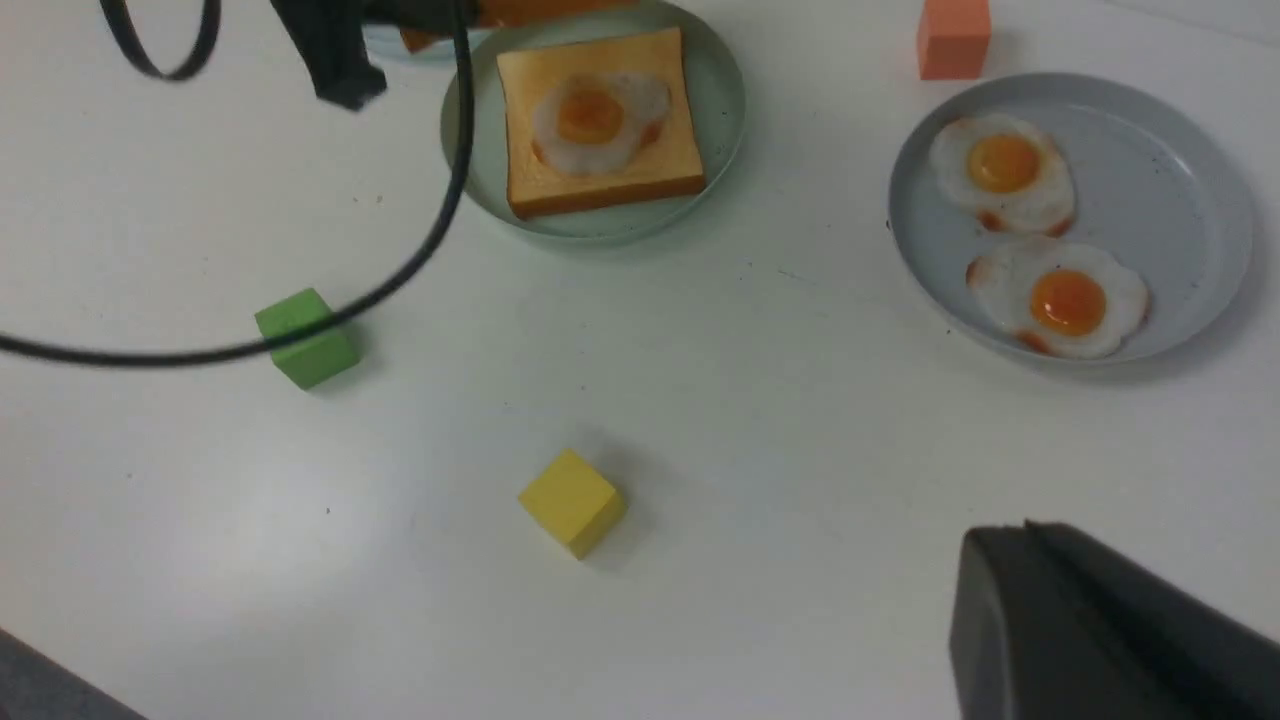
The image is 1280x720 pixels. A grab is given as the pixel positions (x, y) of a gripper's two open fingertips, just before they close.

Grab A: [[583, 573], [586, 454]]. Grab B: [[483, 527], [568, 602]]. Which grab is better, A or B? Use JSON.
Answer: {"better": "A", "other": "misses"}

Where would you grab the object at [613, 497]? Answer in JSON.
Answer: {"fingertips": [[530, 546], [622, 476]]}

